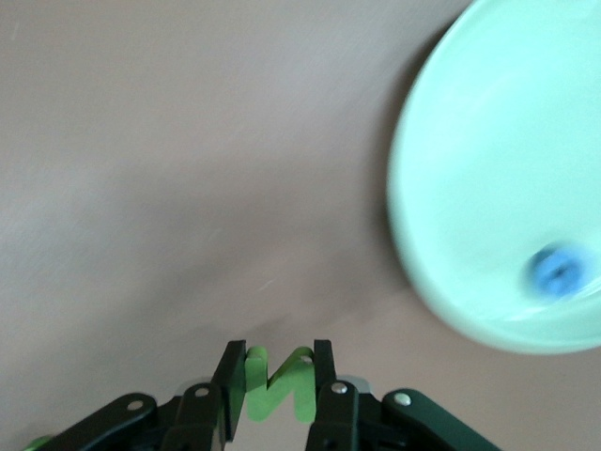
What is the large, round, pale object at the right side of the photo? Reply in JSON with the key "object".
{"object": "plate"}
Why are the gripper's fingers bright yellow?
The gripper's fingers are black, not bright yellow.
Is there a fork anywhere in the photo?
No, there is no fork in the photo.
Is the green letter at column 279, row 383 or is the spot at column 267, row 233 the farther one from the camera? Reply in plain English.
I think the spot at column 267, row 233.
